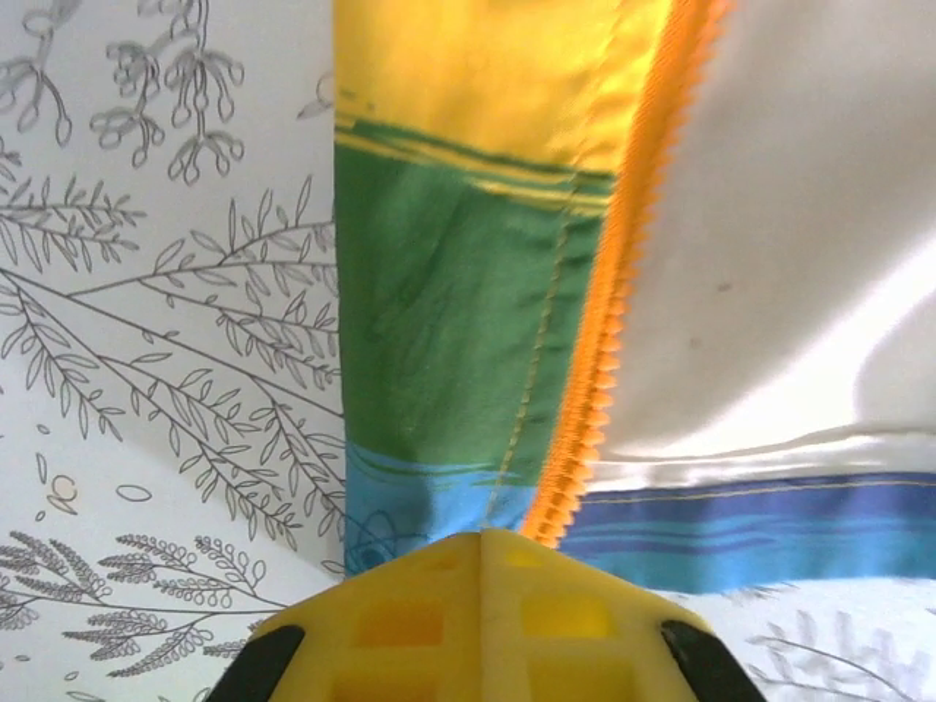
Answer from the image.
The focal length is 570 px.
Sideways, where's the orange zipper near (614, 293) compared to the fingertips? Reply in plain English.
I'd say 2.4 centimetres to the right.
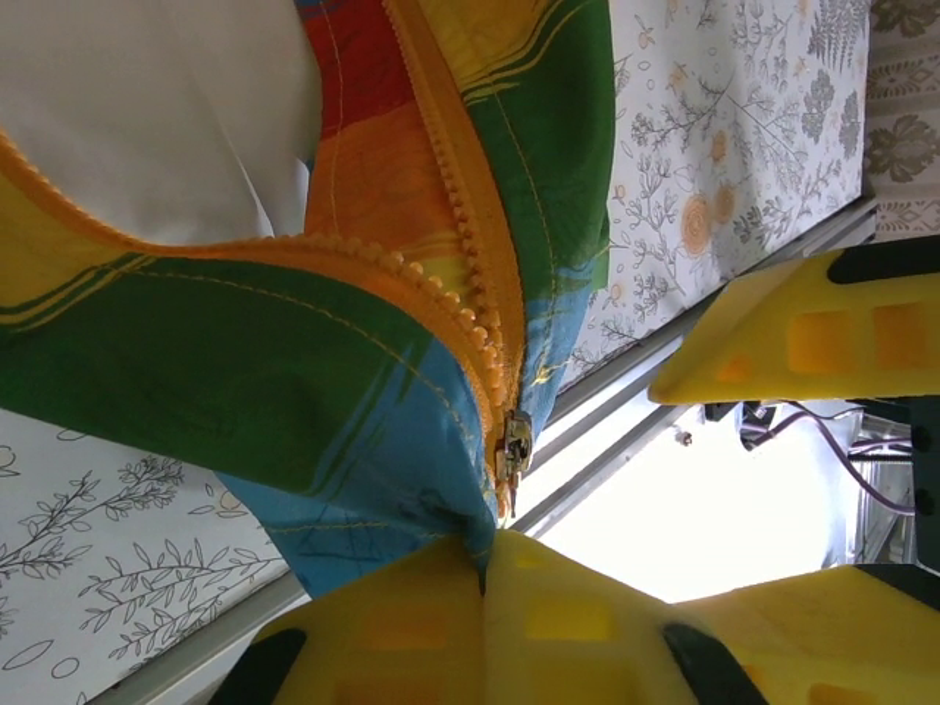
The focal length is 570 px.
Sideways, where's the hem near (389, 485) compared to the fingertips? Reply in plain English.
I'd say 1.4 centimetres to the left.
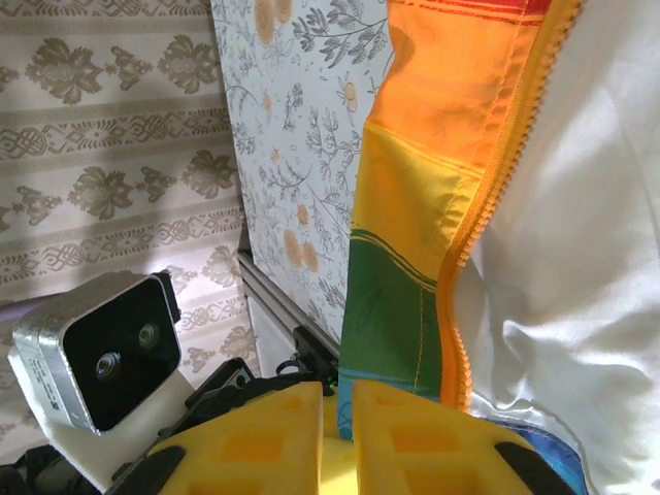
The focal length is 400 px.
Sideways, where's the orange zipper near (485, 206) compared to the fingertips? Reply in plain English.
I'd say 5.8 centimetres to the right.
